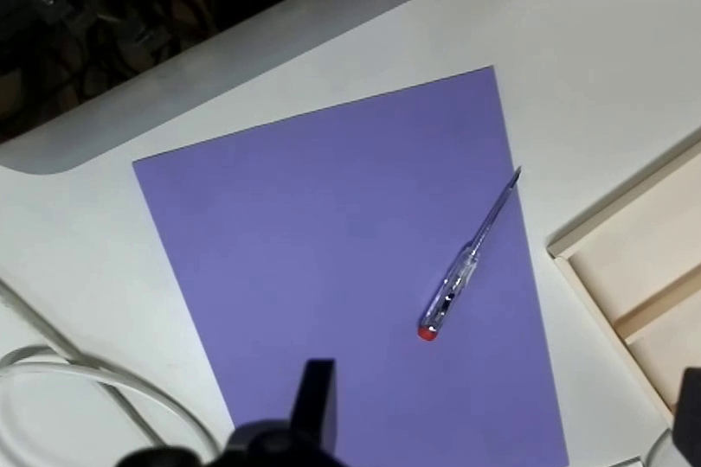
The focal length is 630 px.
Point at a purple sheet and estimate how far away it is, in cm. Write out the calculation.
Location: (320, 208)
Endpoints: (204, 348), (531, 265)
Size in the image = √((531 − 204)² + (348 − 265)²) = 337 px
Actual size ≈ 25.8 cm
Distance from the camera = focal length × actual size / size in the image = 630 × 25.8 / 337 = 48.2 cm
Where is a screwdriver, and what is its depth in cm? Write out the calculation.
Location: (462, 266)
Endpoints: (422, 338), (520, 167)
Size in the image = √((520 − 422)² + (338 − 167)²) = 197 px
Actual size ≈ 14.3 cm
Distance from the camera = focal length × actual size / size in the image = 630 × 14.3 / 197 = 45.7 cm
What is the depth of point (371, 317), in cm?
48.7
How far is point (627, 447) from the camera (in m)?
0.53
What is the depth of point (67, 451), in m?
0.52
